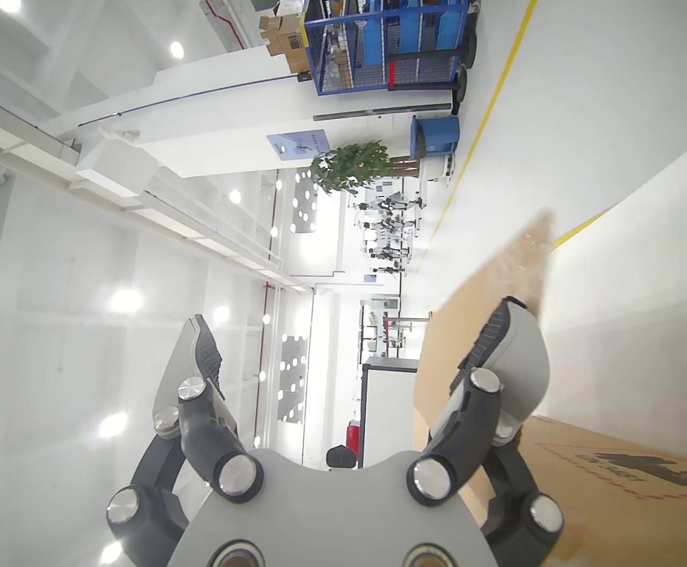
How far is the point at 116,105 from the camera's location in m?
4.111

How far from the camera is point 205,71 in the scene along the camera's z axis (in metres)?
3.817

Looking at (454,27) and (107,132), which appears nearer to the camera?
(454,27)

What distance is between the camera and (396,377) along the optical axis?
35.30 inches

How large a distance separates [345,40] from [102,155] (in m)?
3.835

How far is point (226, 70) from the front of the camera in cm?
370.7

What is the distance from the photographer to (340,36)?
2.733 metres

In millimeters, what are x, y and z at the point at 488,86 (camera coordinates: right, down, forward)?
(1362, -1814, 2121)

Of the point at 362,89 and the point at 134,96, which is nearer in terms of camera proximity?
the point at 362,89

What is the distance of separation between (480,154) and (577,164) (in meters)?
1.503

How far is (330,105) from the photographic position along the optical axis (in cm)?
322.5

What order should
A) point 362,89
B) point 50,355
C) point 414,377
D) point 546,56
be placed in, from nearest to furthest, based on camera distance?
point 414,377 < point 546,56 < point 362,89 < point 50,355

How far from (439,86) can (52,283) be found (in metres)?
6.188

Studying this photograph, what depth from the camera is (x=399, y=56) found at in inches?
106.71

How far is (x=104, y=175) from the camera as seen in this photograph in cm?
378.4

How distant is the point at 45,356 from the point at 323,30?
591.2 cm

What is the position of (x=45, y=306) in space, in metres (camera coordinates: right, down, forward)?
(-4.399, 0.189, 3.821)

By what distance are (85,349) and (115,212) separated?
2404 millimetres

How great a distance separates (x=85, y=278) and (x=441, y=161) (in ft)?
19.417

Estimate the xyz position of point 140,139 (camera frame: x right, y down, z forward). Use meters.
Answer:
(-3.015, -2.396, 3.896)

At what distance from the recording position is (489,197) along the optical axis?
2129 millimetres

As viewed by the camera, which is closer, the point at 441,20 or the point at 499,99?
the point at 499,99

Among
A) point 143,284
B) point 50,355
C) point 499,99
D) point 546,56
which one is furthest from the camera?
point 143,284
